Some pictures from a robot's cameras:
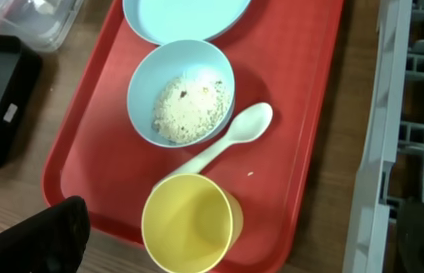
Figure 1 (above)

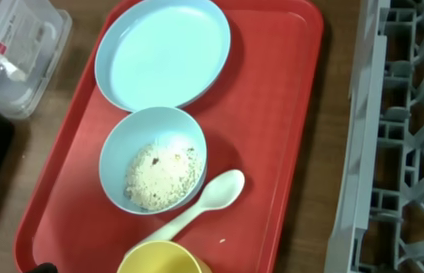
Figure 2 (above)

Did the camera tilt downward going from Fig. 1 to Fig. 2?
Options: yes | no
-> no
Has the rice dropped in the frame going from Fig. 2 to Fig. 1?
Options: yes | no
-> no
